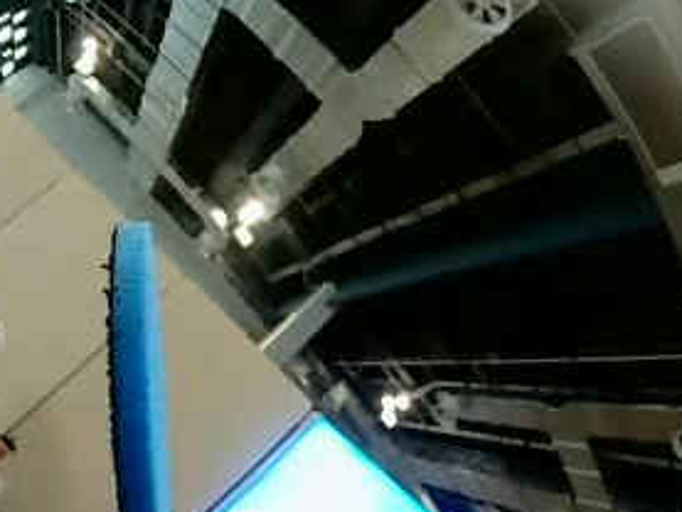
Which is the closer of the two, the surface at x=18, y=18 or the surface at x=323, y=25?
surface at x=323, y=25

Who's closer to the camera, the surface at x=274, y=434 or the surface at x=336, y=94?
surface at x=274, y=434

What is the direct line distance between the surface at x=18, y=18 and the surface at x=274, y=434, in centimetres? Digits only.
919

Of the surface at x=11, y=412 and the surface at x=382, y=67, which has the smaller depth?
surface at x=11, y=412

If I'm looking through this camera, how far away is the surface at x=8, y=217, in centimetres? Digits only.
199

